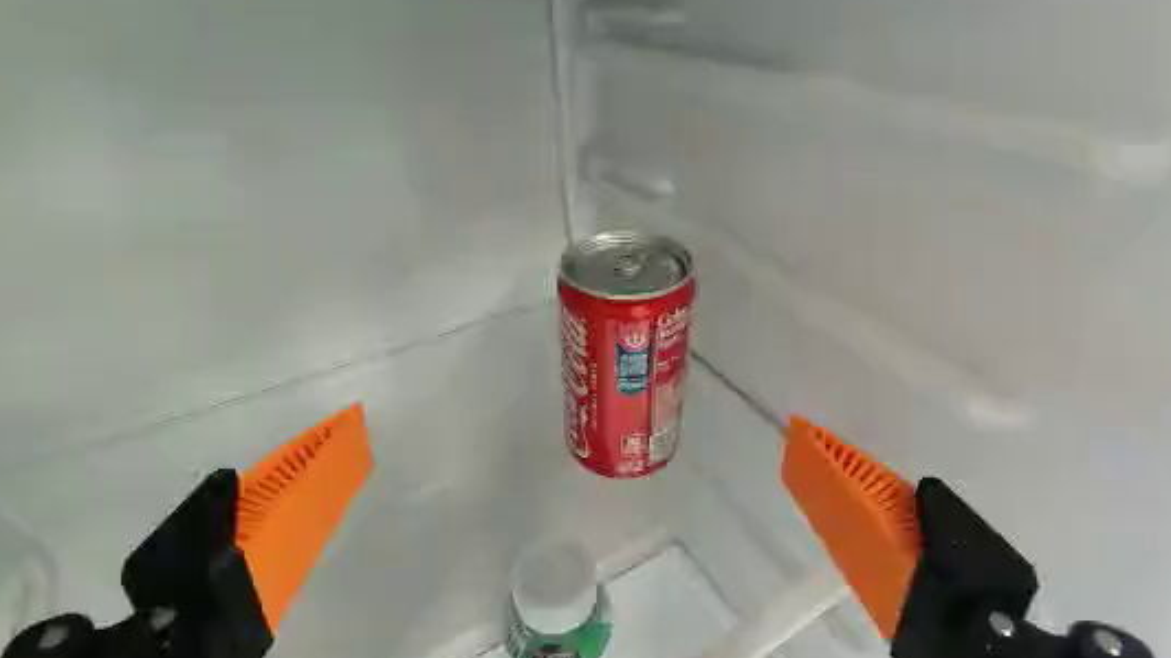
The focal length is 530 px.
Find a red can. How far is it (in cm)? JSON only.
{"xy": [621, 280], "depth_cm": 20.4}
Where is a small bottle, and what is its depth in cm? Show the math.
Pixel: (557, 606)
Endpoints: (507, 644), (608, 640)
Size in pixels = √((608 − 507)² + (644 − 640)²) = 101 px
Real size ≈ 4.8 cm
Distance from the camera = focal length × real size / size in pixels = 530 × 4.8 / 101 = 25.2 cm
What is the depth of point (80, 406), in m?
0.279
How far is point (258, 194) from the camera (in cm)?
28.2
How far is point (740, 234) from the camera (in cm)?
25.6
